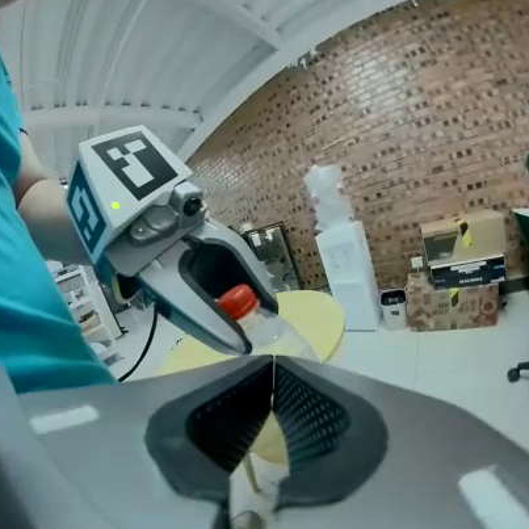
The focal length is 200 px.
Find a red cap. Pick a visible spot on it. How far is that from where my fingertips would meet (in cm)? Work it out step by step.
Where the fingertips would meet: pixel (265, 344), depth ~ 10.7 cm
Red cap: pixel (238, 301), depth ~ 14.5 cm
Ahead = object depth - fingertip depth = 14.5 - 10.7 = 3.8 cm
Right of the fingertips ~ -2.3 cm
Down from the fingertips ~ -1.5 cm
Straight-line distance = sqrt(ahead**2 + right**2 + down**2) = sqrt(3.8**2 + (-2.3)**2 + (-1.5)**2) = 4.7 cm
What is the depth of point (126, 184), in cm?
11.4
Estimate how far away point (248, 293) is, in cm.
15.1
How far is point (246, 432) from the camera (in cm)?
7.9
